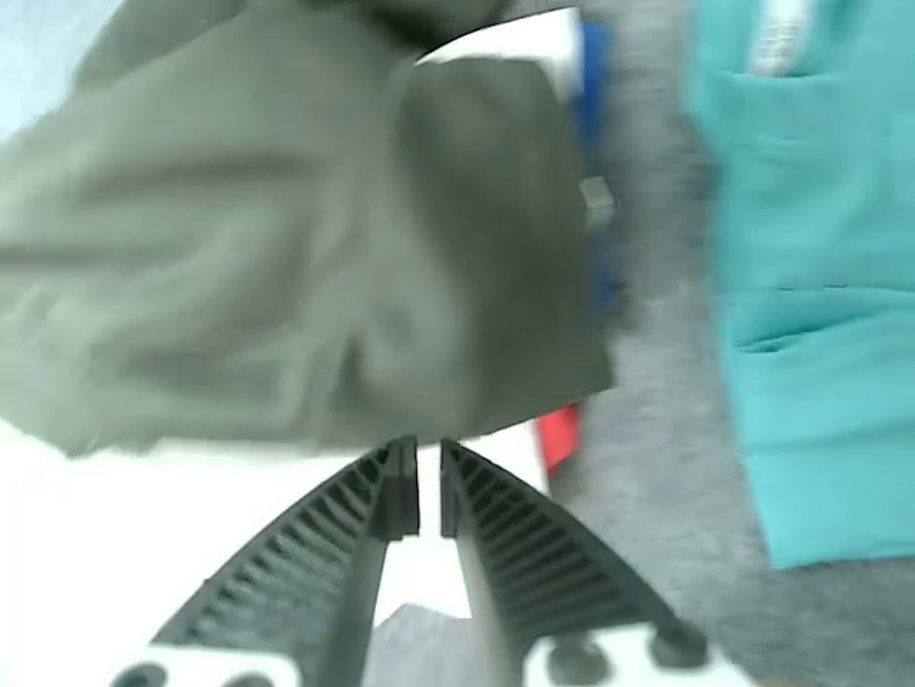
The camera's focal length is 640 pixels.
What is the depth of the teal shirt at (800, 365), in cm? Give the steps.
Actual size ≈ 17.7 cm
Endpoints: (800, 55), (800, 564)
Size in pixels = 564 - 55 = 509 px
Distance from the camera = focal length * actual size / size in pixels = 640 * 17.7 / 509 = 22.3 cm
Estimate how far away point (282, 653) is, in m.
0.08
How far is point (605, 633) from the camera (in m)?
0.08
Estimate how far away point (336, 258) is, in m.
0.18
